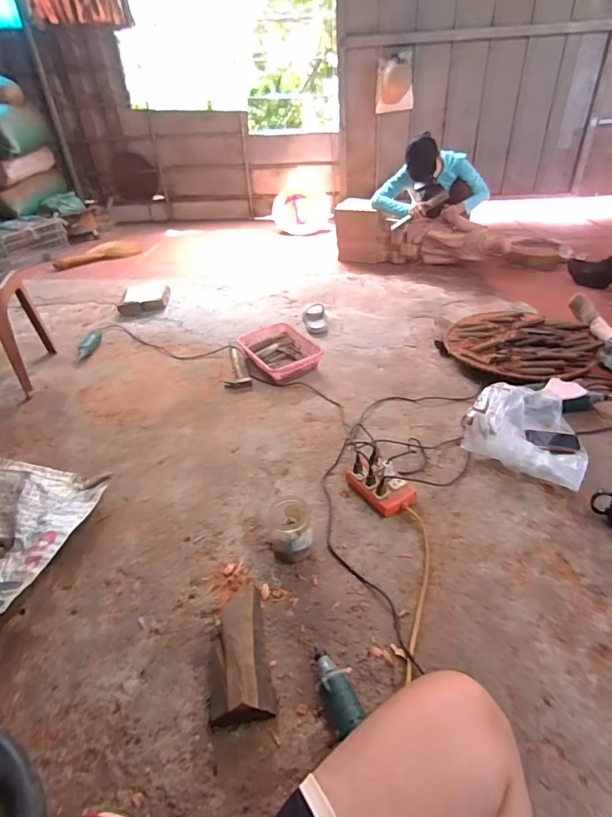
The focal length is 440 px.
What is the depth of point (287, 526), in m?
0.956
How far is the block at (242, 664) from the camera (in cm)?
82.6
